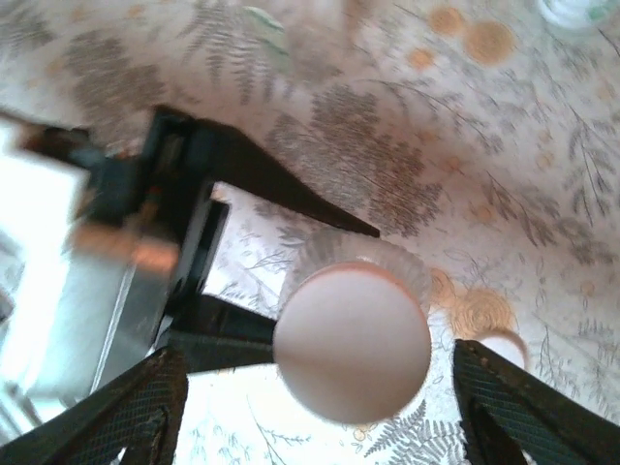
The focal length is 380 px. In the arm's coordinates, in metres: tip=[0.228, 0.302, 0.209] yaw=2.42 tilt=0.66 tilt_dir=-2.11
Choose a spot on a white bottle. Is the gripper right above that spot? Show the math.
White bottle: pixel (573, 15)
Where the gripper would land: (319, 362)
Error right in the picture ≈ 0.170 m
Error up in the picture ≈ 0.223 m
Picture right, in the arm's axes = (cos(yaw), sin(yaw)) = (cos(2.42), sin(2.42)) = (-0.751, 0.661)
Picture up, in the arm's axes = (-sin(yaw), cos(yaw)) = (-0.661, -0.751)
Move = error right × picture right + error up × picture up = 0.170 × (-0.751, 0.661) + 0.223 × (-0.661, -0.751) = (-0.275, -0.055) m
Target = tip + move = (0.228, 0.302) + (-0.275, -0.055) = (-0.047, 0.247) m
Length of the move = √((-0.275)² + (-0.055)²) = 0.280 m
Lined up (within 0.02 m)? 0.280 ≥ 0.02, so no
